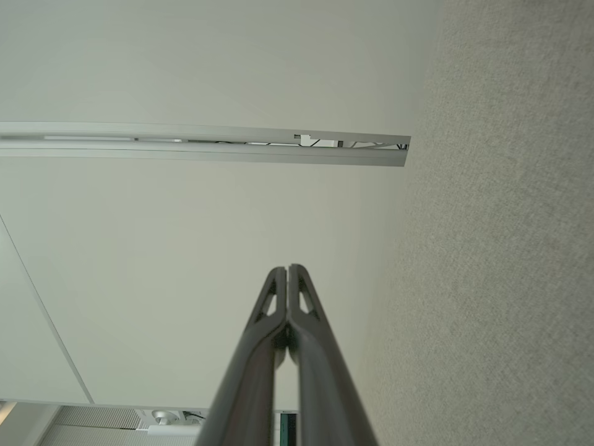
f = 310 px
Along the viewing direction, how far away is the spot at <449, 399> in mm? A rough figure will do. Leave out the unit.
239
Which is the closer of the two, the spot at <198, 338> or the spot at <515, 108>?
spot at <515, 108>
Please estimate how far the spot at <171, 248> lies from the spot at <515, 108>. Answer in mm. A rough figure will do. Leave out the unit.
780
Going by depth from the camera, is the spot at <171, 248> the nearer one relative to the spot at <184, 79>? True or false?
False.
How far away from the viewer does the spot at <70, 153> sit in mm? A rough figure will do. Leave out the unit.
695
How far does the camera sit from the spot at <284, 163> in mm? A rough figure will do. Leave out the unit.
716
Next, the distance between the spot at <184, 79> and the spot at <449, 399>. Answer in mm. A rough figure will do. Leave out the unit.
696
